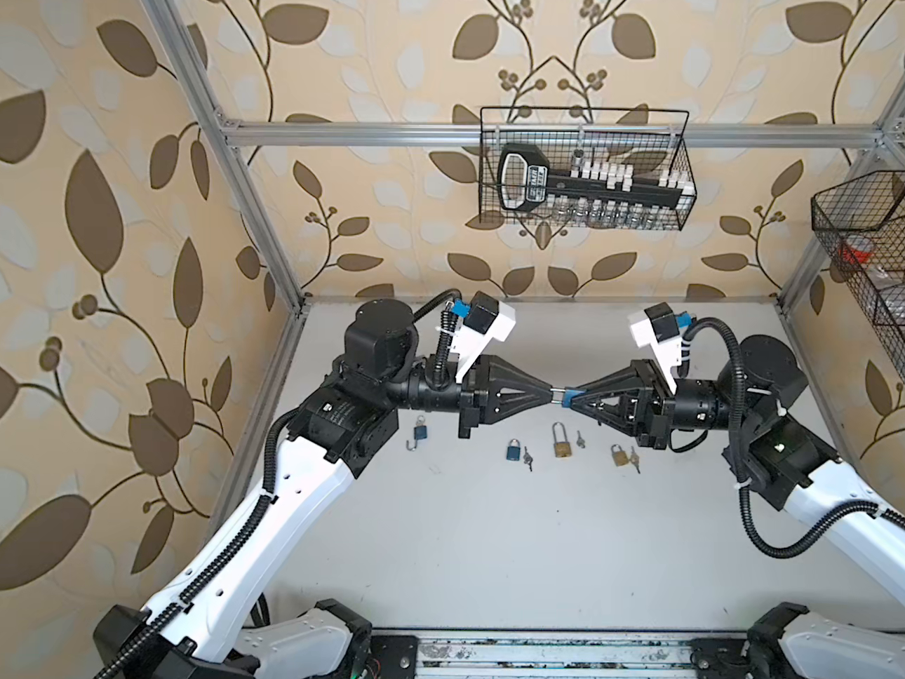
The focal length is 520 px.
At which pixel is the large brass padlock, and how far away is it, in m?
(562, 448), 0.978 m
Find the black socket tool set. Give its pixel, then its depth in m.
(592, 191), 0.847 m
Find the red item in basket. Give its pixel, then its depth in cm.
(859, 248), 89.3 cm
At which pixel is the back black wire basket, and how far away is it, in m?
(572, 168), 0.833 m
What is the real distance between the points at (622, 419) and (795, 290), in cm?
86.7
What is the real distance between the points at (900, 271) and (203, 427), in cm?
122.3
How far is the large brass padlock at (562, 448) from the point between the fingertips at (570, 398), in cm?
41.6
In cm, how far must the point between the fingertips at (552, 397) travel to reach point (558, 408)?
1.6
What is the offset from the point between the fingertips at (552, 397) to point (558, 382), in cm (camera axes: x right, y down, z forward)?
0.7, -1.6, 0.4
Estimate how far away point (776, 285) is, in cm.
124.0
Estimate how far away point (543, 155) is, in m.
0.846
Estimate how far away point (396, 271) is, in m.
1.208
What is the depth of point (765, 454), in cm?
52.6
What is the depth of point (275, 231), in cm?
112.5
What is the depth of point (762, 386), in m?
0.494
